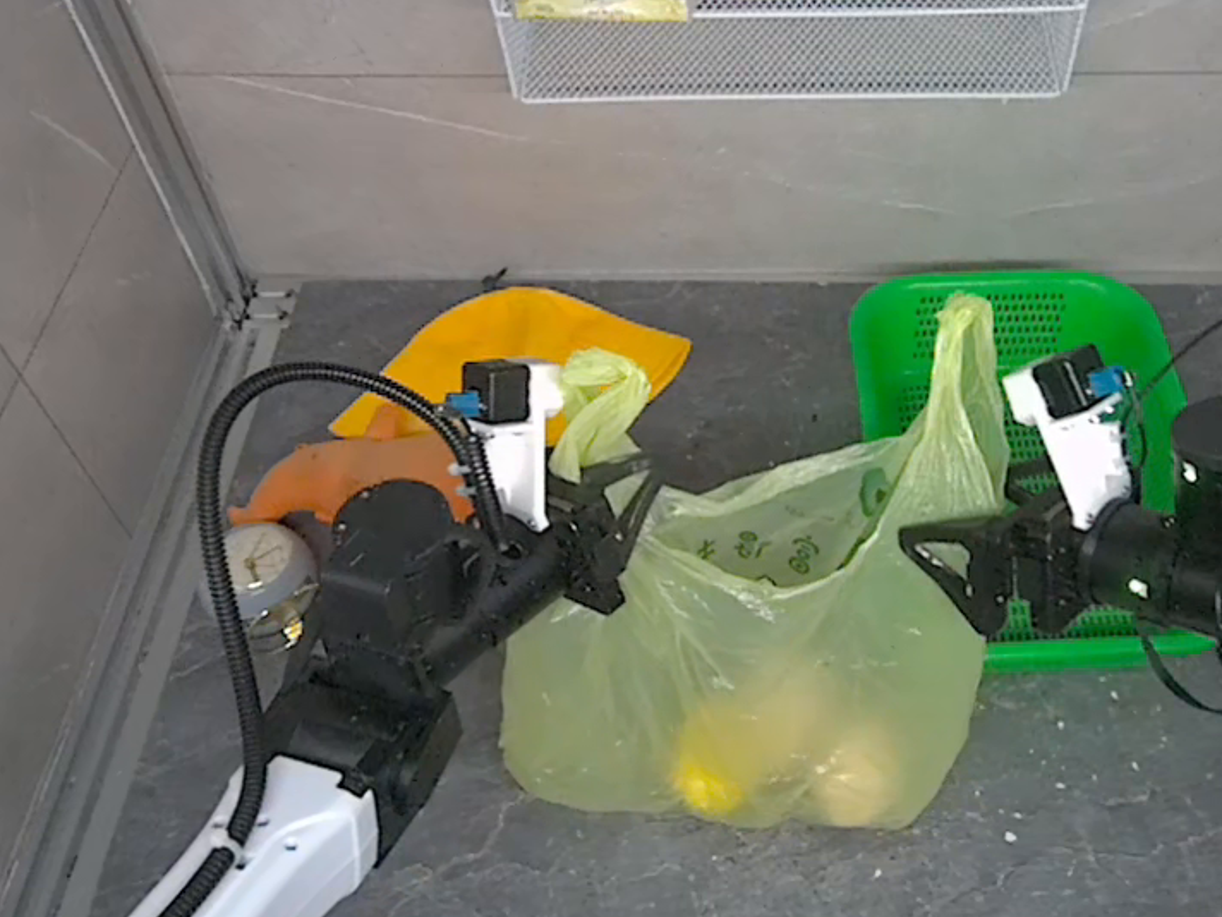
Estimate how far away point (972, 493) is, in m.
0.71
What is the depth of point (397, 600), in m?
0.58
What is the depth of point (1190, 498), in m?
0.60
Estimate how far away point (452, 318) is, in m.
1.18
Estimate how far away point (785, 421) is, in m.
1.13
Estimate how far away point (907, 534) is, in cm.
71.9
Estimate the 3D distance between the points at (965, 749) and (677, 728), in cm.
19.2
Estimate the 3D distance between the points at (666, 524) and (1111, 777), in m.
0.41
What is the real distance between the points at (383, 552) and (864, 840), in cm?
45.9
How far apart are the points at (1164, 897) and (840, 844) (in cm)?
22.5
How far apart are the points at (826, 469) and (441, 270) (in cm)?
62.4
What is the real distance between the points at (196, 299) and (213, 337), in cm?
4.3
